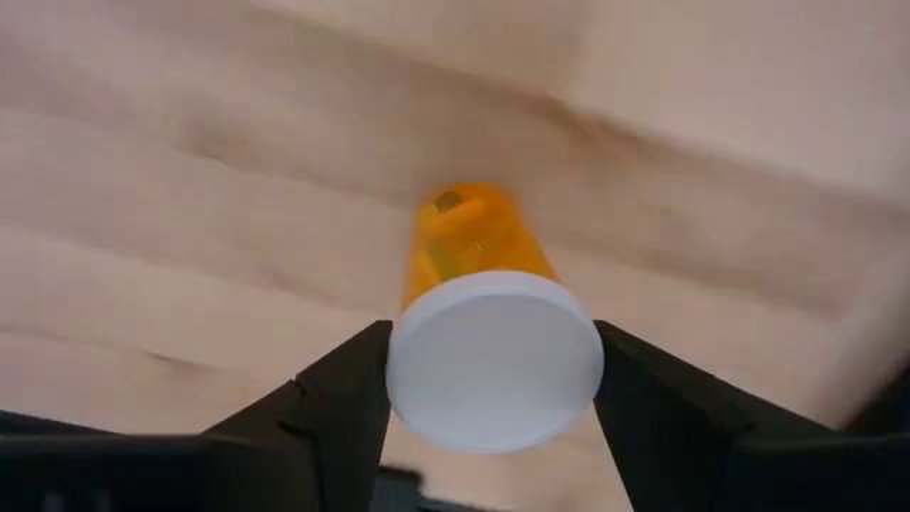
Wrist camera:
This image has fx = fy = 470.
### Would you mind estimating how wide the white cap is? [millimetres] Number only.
43

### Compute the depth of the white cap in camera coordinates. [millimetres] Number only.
90

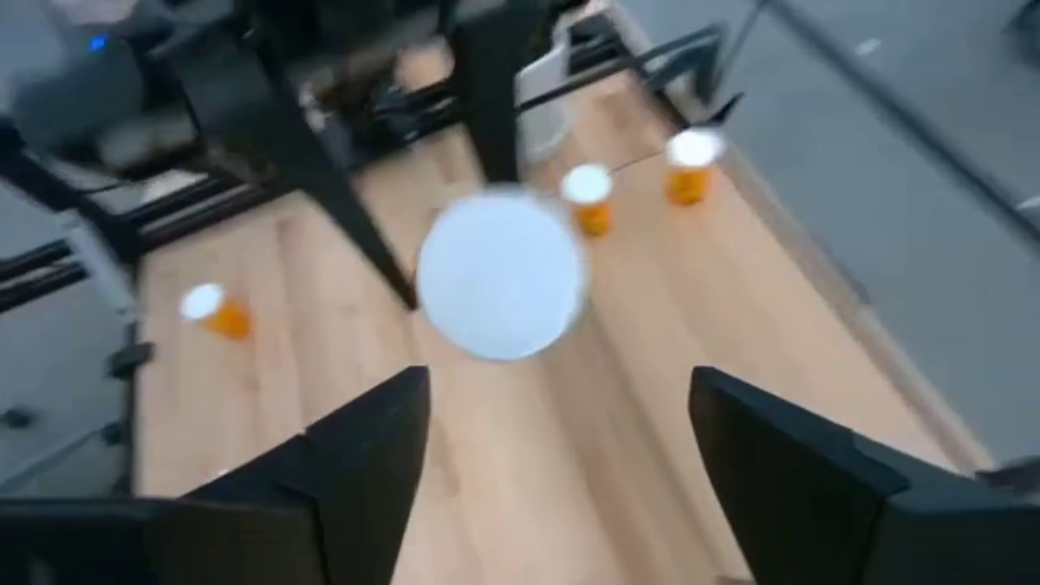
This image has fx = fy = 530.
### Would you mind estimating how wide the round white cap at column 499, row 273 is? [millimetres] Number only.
46

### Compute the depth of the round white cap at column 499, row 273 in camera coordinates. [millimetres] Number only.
143

